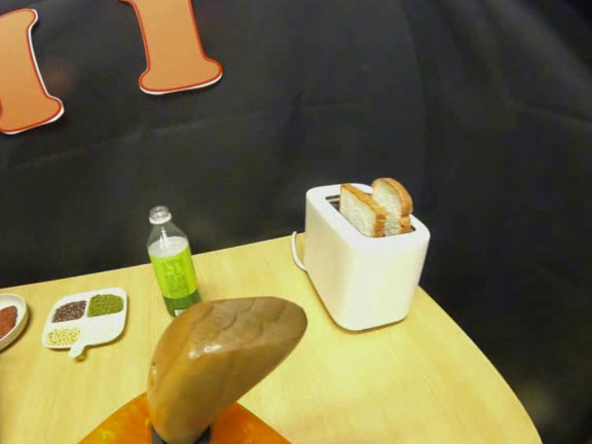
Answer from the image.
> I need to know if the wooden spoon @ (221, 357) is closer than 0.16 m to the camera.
Yes.
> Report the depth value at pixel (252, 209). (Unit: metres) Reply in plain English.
Roughly 0.699 m from the viewpoint.
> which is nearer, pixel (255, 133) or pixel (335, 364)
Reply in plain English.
Closer: pixel (335, 364)
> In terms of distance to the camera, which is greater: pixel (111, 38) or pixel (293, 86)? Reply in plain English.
pixel (293, 86)
